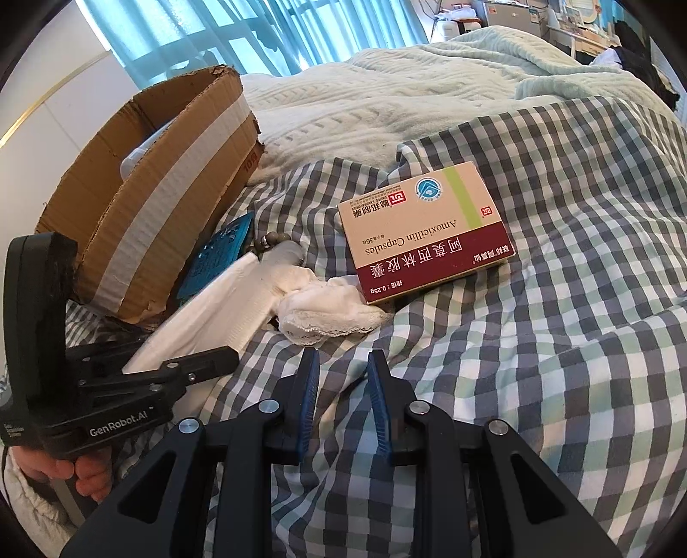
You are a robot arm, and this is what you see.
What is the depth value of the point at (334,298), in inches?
I'd say 6.5 in.
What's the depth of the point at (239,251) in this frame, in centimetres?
It's 21.1 cm away.
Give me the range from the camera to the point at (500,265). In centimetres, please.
The camera is 16.6 cm from the point at (500,265).
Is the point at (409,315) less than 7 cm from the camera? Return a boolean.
false
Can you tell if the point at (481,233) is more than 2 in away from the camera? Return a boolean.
true
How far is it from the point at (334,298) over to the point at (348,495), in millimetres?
The distance is about 114 mm.
